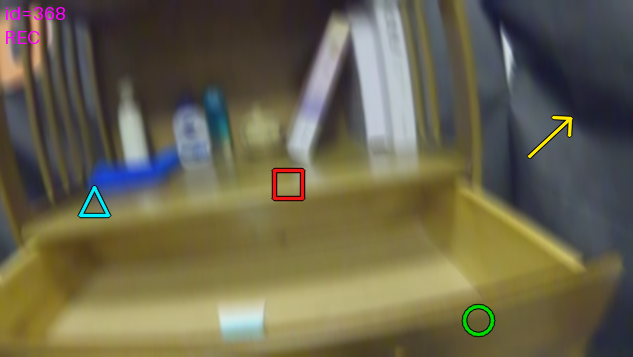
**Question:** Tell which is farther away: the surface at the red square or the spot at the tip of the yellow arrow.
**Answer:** the spot at the tip of the yellow arrow

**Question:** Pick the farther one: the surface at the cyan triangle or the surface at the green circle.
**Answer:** the surface at the cyan triangle

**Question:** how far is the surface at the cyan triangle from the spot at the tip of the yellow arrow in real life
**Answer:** around 102.5 cm

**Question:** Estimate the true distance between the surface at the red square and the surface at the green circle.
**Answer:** around 28.6 cm

